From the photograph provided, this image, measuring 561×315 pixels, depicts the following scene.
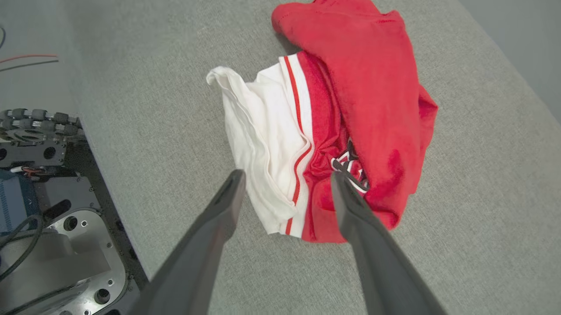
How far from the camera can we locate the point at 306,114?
0.17m

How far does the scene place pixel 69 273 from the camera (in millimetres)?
295

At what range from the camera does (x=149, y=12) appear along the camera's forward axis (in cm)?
23.8

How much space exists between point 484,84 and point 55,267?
594 millimetres

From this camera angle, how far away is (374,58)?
180 millimetres

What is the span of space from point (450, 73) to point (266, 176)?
238mm

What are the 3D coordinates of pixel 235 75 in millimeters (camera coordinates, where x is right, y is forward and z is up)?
(-33, 158, 60)

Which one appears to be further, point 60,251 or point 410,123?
point 60,251

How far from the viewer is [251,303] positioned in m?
0.18

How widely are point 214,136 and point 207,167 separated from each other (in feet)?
0.10

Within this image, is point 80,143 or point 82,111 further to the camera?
point 80,143

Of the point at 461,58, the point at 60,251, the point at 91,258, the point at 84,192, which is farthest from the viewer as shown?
the point at 84,192

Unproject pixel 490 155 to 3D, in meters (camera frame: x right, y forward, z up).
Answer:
(0.216, 0.213, 0.000)

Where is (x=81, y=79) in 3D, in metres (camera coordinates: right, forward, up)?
(-0.224, 0.235, 0.087)

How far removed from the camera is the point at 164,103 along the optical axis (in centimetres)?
21.7

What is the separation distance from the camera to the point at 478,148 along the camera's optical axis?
0.701 ft

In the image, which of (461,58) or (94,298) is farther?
(94,298)

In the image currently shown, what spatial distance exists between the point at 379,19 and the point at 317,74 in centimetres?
10.3

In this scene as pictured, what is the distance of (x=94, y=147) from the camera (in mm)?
227

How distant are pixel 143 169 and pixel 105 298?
327 mm

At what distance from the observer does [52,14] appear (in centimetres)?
25.3

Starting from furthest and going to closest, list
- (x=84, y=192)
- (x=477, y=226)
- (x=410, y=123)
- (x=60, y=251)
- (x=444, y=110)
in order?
1. (x=84, y=192)
2. (x=60, y=251)
3. (x=444, y=110)
4. (x=477, y=226)
5. (x=410, y=123)

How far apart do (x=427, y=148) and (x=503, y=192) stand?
9.0cm
